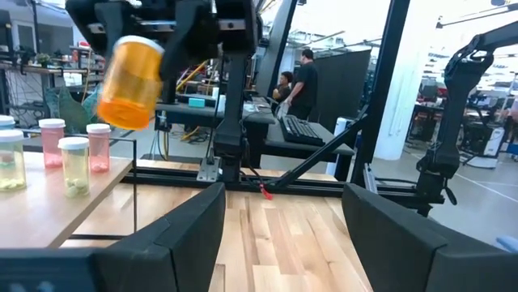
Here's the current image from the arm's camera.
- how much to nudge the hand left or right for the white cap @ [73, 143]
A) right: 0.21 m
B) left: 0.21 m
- B
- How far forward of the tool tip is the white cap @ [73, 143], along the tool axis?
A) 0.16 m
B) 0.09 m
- A
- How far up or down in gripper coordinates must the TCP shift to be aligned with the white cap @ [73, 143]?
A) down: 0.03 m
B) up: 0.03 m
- A
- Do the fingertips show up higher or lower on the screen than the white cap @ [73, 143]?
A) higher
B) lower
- B
